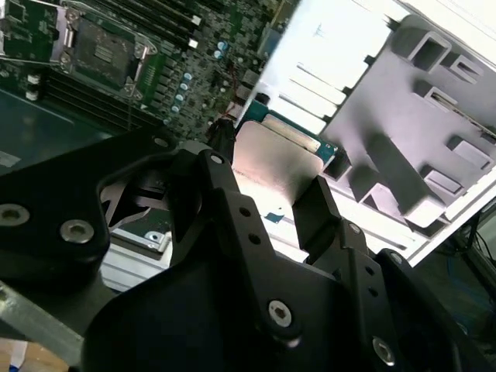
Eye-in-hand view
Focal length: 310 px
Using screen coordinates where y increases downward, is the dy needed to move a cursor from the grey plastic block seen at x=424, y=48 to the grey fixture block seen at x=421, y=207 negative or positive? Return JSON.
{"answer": "positive"}
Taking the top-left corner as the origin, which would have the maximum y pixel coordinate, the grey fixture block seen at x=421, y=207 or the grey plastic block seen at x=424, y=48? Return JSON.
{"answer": "the grey fixture block"}
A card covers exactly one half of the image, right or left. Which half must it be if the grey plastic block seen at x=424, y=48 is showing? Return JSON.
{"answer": "left"}
